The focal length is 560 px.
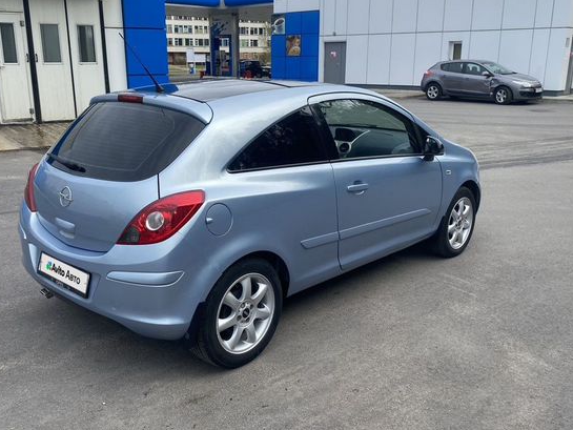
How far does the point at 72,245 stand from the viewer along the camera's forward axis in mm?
3370

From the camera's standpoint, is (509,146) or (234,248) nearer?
(234,248)

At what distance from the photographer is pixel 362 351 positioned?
369 centimetres

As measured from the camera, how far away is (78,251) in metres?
3.29

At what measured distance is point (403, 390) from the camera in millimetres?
3256

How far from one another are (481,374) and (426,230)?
70.4 inches

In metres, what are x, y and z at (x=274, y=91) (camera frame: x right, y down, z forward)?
(-0.08, -0.85, 3.89)

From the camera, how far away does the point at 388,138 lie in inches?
185

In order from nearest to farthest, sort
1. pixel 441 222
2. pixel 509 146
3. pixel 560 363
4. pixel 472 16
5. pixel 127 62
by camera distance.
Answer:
1. pixel 560 363
2. pixel 441 222
3. pixel 509 146
4. pixel 127 62
5. pixel 472 16

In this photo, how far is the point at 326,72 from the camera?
3275cm

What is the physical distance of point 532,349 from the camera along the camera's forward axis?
374 centimetres

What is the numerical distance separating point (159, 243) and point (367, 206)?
5.85 feet

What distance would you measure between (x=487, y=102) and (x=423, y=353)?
21.4 m

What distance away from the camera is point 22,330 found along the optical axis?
384cm

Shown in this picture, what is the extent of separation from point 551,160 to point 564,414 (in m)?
9.02

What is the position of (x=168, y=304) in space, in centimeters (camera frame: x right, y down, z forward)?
(-64, 48, 304)

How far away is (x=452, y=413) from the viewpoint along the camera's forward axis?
10.0 feet

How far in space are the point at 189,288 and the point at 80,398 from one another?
87 centimetres

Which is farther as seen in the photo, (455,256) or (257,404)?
(455,256)

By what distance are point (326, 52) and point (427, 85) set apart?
9507 mm

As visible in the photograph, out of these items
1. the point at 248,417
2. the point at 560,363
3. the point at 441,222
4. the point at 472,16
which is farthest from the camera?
the point at 472,16

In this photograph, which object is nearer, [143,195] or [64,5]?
[143,195]

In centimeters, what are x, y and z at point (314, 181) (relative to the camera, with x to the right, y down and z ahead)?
(19, -22, 378)
